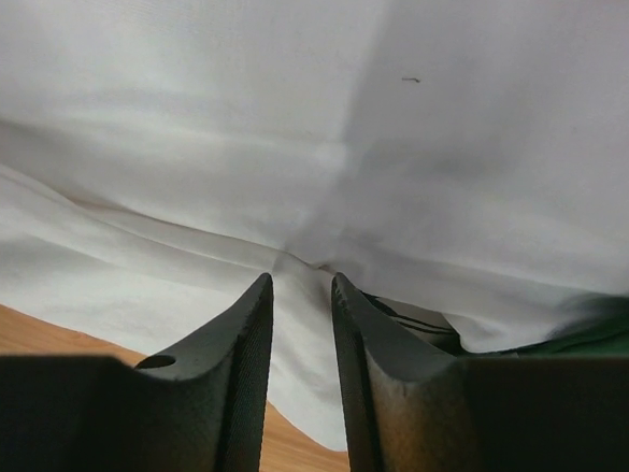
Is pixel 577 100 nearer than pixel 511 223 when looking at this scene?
Yes

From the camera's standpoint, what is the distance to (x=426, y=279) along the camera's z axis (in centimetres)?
15.3

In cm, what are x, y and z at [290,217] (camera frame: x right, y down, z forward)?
(-0.8, -0.7, 14.8)

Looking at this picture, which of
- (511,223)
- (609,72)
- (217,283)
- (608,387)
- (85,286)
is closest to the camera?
(608,387)

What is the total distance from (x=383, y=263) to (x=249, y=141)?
0.07 m

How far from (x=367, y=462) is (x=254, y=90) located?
99mm

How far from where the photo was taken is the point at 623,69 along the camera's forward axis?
3.98 inches

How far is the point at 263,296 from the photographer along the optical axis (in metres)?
0.12

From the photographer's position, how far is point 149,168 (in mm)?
148

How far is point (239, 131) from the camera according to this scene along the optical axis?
0.13m

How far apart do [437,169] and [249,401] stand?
3.40 inches

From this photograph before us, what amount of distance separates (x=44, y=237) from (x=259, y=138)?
0.10m

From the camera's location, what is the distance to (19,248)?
0.622 ft

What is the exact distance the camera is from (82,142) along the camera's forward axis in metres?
0.15

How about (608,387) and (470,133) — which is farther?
(470,133)

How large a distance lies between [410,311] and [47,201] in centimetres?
14.8

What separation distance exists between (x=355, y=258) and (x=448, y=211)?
0.124ft

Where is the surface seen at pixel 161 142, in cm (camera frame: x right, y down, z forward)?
(-5.3, -3.2, 14.2)

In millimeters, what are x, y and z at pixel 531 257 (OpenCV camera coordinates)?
(72, 7, 139)

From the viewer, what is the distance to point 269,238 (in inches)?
6.16

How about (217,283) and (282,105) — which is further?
(217,283)

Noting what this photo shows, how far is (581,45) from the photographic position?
0.10 m

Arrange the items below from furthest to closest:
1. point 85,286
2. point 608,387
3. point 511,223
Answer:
point 85,286 → point 511,223 → point 608,387
